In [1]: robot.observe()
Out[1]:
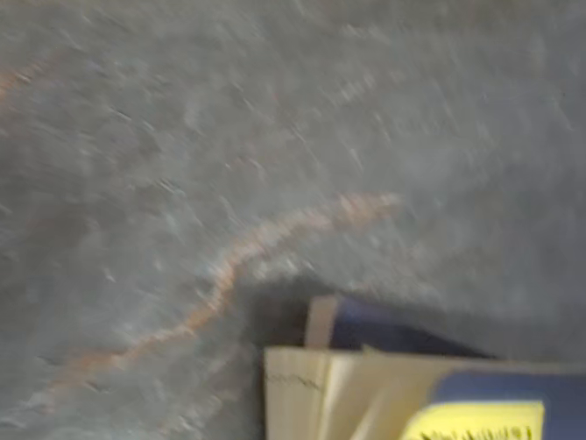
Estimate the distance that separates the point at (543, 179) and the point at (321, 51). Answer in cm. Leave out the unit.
13.7
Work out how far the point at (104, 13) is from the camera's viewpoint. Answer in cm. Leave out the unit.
22.9
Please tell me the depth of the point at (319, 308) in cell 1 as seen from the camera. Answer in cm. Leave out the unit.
24.4
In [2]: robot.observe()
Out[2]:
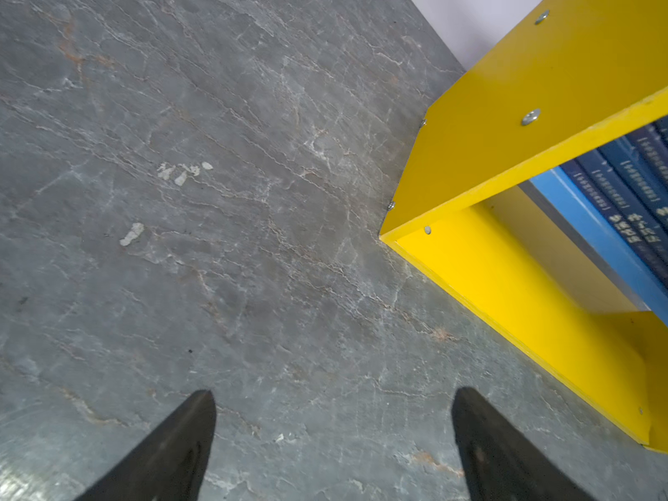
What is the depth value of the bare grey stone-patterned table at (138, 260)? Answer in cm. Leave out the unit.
17.9
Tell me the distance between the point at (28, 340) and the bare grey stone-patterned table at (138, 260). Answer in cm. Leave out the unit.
6.2
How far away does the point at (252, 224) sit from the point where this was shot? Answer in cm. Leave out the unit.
22.0
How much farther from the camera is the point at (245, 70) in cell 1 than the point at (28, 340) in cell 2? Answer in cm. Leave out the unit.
11.5
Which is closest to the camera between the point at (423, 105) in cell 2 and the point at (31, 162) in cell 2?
point at (31, 162) in cell 2
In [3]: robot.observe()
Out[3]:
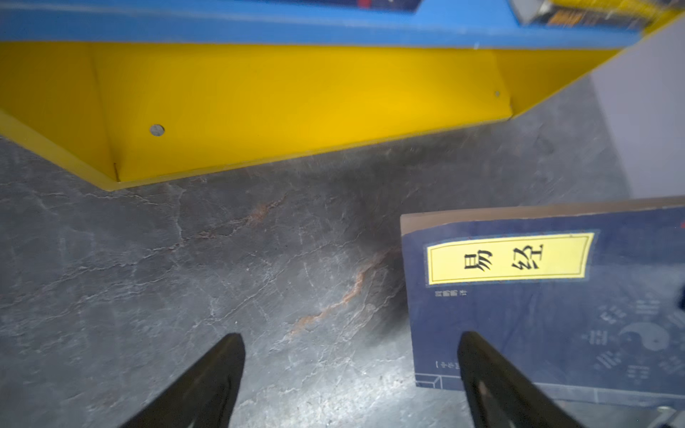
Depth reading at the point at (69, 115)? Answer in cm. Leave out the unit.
14.0
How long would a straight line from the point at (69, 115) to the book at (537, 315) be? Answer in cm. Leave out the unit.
30.6
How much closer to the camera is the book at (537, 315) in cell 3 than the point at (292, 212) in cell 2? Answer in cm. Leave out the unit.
8.5
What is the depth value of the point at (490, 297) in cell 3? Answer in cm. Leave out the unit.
15.7
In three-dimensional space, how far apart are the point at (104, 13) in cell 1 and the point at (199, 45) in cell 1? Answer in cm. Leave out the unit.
4.3
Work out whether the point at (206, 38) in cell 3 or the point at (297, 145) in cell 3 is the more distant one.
point at (297, 145) in cell 3
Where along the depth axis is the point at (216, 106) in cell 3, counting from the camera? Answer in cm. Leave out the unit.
21.4
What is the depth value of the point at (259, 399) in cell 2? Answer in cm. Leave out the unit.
19.3
